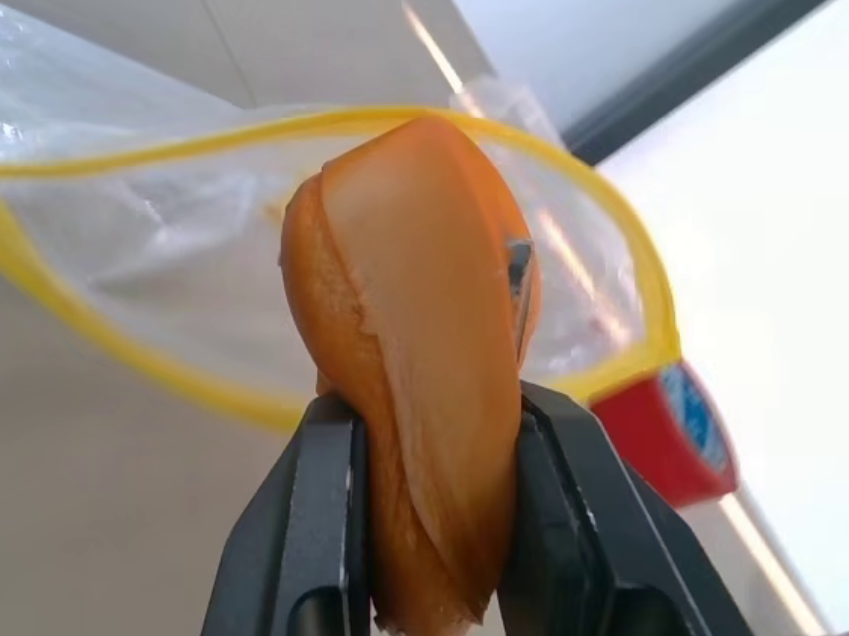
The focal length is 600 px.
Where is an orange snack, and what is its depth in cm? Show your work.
Position in the image: (405, 230)
Endpoints: (373, 141), (497, 582)
Apparent size = √((497 - 373)² + (582 - 141)²) = 458 px
Actual size ≈ 5.7 cm
Depth = focal length · actual size / apparent size = 600 · 5.7 / 458 = 7.5 cm
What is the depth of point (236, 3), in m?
0.320
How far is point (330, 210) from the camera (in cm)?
7.4
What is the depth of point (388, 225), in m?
0.073
